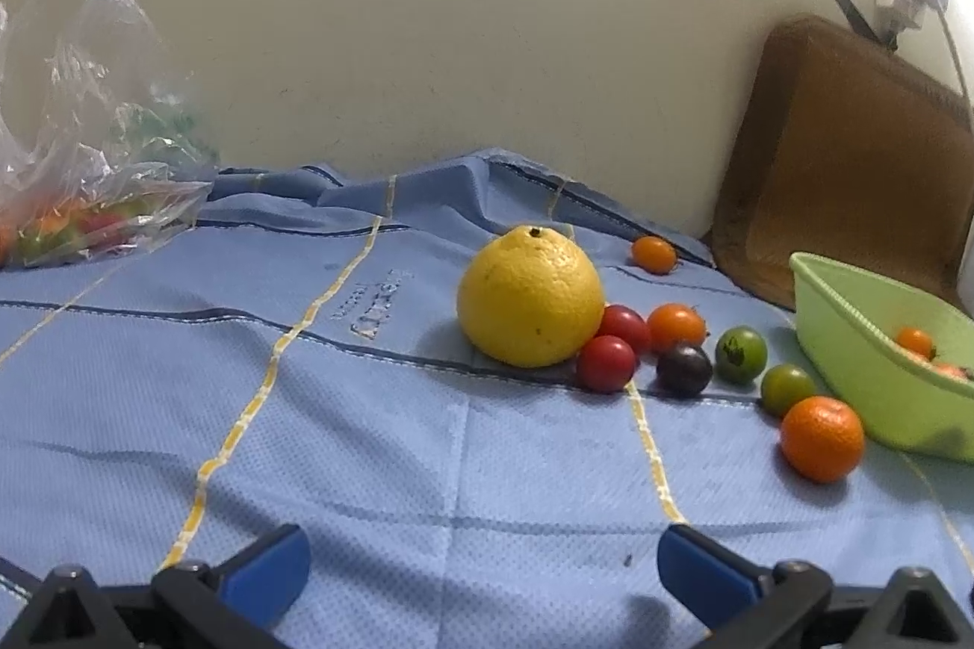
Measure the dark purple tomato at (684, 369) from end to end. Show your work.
Actual span: about 2.6 cm
Endpoints: (684, 343), (684, 399)
Apparent span = 399 - 343 = 56 px
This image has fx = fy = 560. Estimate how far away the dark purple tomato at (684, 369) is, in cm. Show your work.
Depth = focal length * actual span / apparent span = 560 * 2.6 / 56 = 26.0 cm
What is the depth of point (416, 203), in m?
0.419
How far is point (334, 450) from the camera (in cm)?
18.6
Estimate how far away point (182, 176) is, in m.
0.354
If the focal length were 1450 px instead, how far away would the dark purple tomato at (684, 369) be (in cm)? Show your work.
Depth = focal length * actual span / apparent span = 1450 * 2.6 / 56 = 67.3 cm
